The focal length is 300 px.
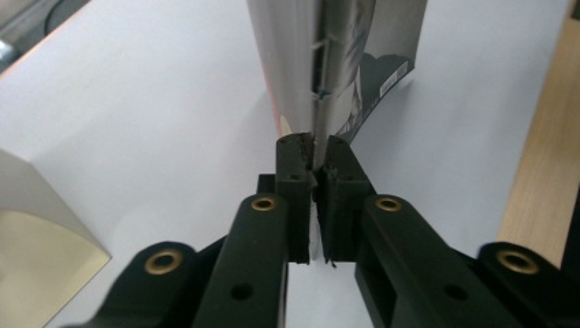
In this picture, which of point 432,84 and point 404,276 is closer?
point 404,276

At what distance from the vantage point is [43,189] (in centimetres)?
24.6

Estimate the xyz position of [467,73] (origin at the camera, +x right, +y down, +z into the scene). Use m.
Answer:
(0.177, -0.091, 0.295)

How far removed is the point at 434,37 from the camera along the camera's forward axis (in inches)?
12.46

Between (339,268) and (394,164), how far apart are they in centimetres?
10.0

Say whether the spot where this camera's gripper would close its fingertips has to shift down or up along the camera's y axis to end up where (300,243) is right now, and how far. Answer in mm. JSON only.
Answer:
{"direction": "down", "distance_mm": 22}

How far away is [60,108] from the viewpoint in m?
0.303

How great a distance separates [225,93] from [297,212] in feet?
0.773

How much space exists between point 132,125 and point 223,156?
10.3cm

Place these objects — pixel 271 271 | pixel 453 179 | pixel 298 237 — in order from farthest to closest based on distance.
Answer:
pixel 453 179, pixel 298 237, pixel 271 271

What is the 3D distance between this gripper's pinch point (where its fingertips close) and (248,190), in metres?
0.150

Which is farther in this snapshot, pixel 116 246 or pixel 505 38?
pixel 505 38

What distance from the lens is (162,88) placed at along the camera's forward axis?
306 millimetres

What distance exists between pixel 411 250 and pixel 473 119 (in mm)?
262

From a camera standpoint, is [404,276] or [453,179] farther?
[453,179]

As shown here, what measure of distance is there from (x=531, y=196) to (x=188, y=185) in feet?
0.949

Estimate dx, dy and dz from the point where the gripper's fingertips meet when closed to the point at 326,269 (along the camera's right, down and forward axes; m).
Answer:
(0.018, 0.078, 0.114)

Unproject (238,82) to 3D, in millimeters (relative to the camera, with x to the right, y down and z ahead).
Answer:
(-52, -83, 301)

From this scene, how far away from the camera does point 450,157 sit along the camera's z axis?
258mm

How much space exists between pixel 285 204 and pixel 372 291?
32 mm

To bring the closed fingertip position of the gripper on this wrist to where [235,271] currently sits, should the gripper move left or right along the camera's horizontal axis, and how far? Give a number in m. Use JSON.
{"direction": "left", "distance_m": 0.020}

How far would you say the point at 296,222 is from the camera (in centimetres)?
8.7

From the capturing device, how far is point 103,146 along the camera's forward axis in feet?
0.924

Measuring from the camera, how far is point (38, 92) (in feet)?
1.029

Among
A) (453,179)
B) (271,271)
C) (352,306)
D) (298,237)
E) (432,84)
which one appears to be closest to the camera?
(271,271)

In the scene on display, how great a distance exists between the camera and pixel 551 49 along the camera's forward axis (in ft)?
0.990

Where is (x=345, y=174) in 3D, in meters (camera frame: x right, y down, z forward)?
(0.017, 0.003, 0.091)
